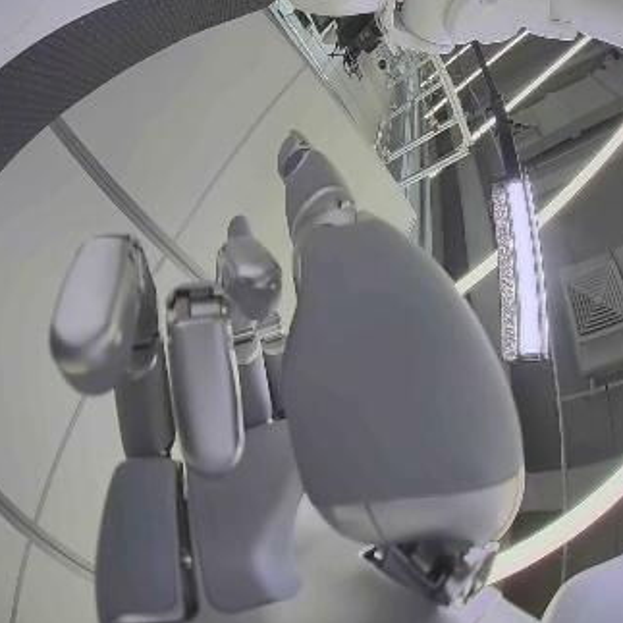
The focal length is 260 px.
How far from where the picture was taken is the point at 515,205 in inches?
19.43

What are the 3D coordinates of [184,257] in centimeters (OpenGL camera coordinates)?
(-49.9, 15.7, -93.9)

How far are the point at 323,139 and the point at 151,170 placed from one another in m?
0.812

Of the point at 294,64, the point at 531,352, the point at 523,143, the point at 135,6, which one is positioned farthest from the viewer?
the point at 523,143

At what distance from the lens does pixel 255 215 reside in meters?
1.078

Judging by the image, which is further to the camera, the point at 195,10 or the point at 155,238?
the point at 155,238

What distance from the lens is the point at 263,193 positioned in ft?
3.545

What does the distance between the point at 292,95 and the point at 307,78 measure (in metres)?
0.125

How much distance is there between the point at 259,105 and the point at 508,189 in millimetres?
1018

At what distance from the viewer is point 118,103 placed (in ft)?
2.202

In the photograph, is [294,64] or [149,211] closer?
[149,211]

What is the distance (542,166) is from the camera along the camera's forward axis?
187.7cm

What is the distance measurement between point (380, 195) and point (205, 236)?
991 mm

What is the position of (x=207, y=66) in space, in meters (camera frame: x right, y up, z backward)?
(-0.445, 0.794, -0.825)

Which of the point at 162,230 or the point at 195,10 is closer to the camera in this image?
the point at 195,10

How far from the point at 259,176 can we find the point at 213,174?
20.7 centimetres

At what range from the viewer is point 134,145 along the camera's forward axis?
0.741 m

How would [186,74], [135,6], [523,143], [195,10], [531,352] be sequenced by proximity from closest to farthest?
[135,6] → [195,10] → [531,352] → [186,74] → [523,143]

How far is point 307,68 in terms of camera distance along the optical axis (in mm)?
1053

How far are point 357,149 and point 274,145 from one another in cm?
49.1

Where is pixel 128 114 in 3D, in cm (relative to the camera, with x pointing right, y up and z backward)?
(-69.0, 55.1, -70.3)

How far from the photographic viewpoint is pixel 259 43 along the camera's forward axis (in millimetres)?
916

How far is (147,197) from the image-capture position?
81.0cm
